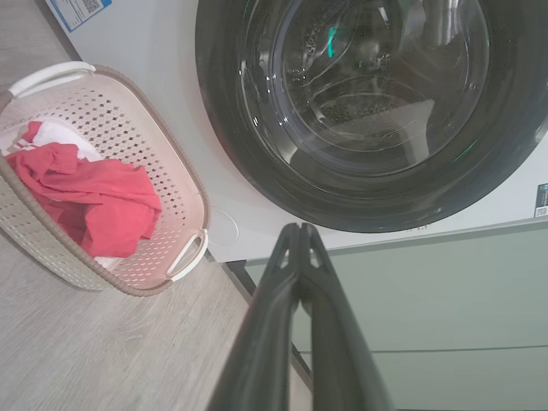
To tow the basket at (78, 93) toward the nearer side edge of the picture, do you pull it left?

yes

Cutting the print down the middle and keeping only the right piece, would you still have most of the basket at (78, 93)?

no

